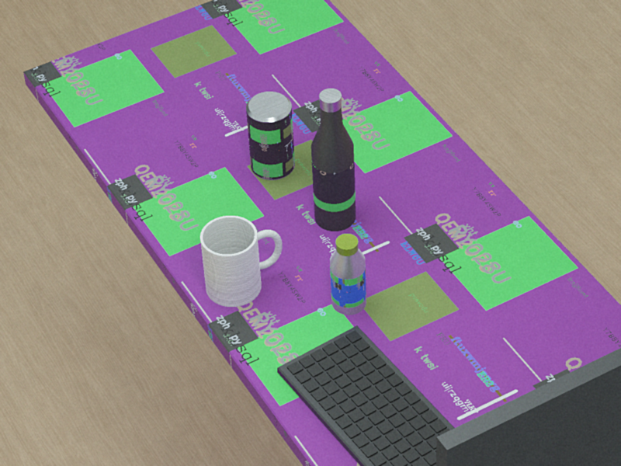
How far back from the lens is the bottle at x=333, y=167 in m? roughly 2.64 metres
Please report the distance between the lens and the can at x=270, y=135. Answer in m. roughly 2.74 metres
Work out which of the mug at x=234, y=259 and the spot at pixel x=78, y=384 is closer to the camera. the mug at x=234, y=259
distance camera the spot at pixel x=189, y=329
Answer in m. roughly 3.59 metres
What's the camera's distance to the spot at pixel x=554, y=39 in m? roughly 4.15 metres
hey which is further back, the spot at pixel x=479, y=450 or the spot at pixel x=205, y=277 the spot at pixel x=205, y=277
